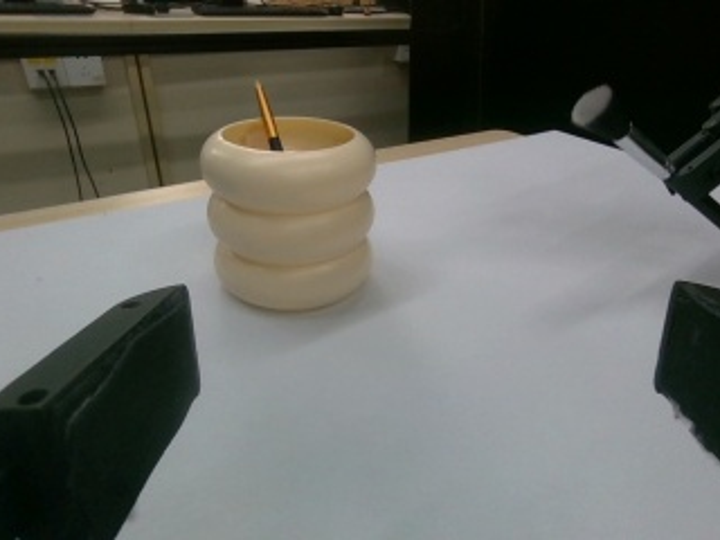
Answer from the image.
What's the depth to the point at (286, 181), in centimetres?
25.5
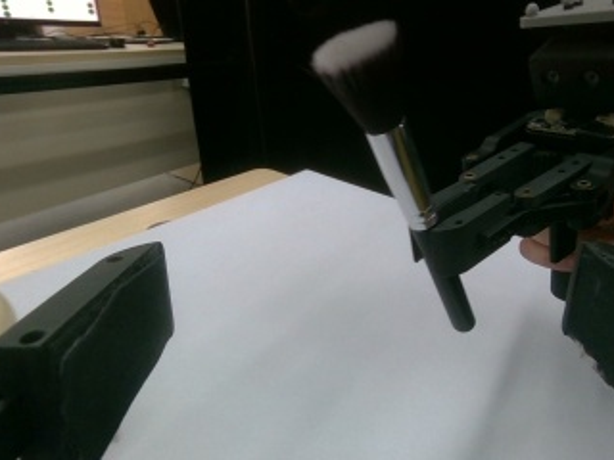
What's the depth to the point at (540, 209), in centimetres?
16.6
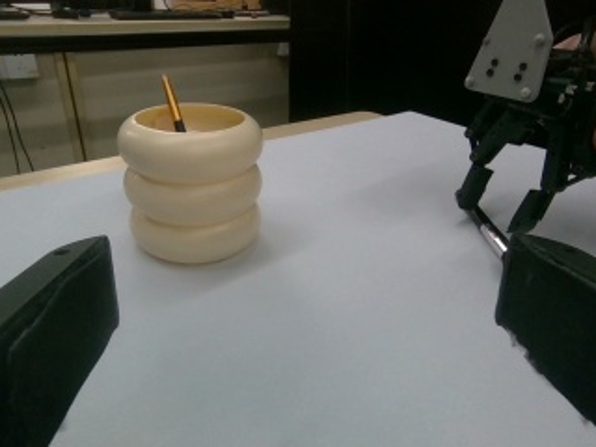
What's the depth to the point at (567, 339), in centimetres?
7.6
